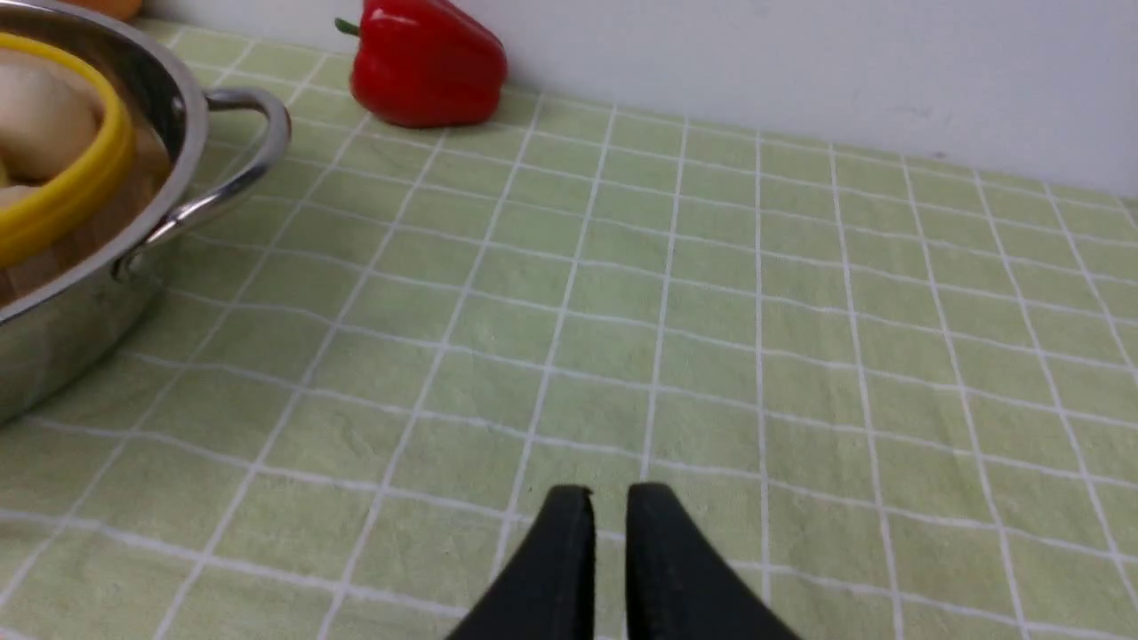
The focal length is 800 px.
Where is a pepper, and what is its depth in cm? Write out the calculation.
Location: (428, 69)
Edge pixels: (354, 64), (506, 64)
Apparent size = 506 − 354 = 152 px
Actual size ≈ 8.8 cm
Depth = focal length × actual size ÷ apparent size = 800 × 8.8 ÷ 152 = 46.3 cm
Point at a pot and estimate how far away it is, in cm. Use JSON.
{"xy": [65, 323], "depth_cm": 28.2}
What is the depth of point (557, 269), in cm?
41.4
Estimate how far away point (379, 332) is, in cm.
36.6
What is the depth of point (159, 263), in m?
0.330
